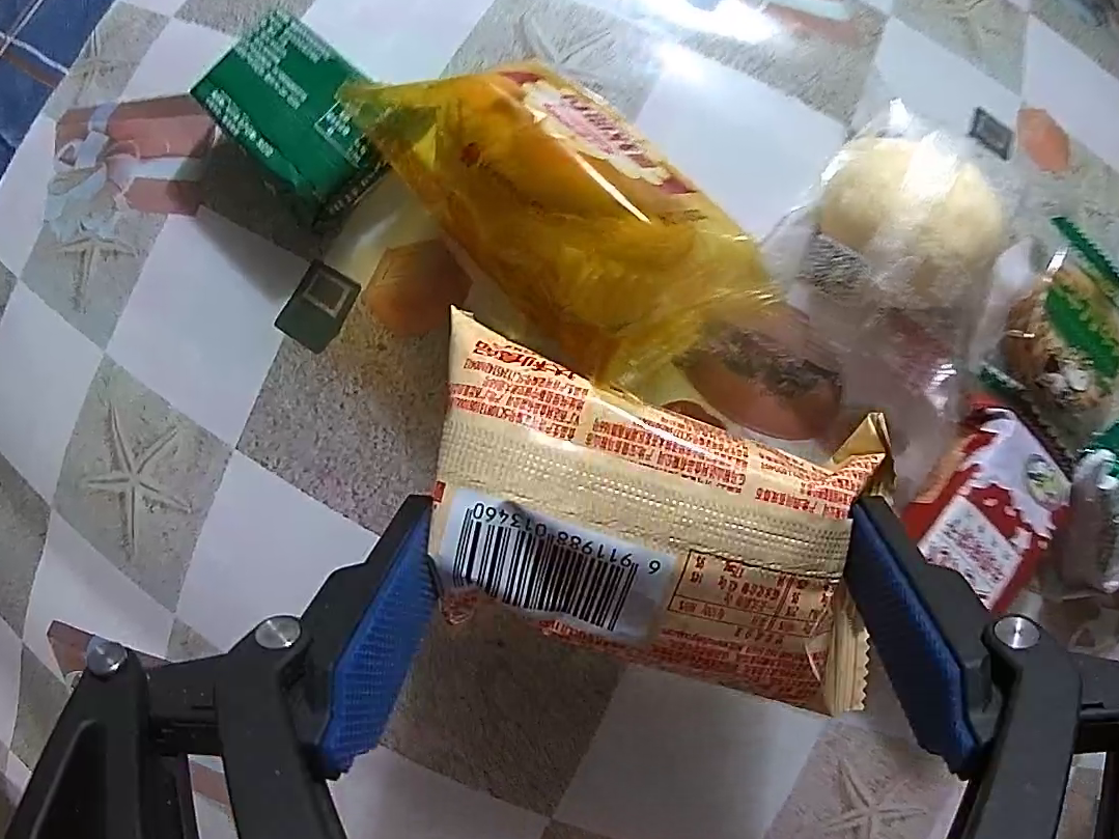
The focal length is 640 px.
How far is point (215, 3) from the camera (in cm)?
19.1
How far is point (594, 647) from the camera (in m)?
0.111
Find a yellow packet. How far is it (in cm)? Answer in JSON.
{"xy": [577, 218], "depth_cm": 13.8}
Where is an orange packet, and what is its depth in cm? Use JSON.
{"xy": [663, 540], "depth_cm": 10.6}
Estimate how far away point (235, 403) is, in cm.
16.6
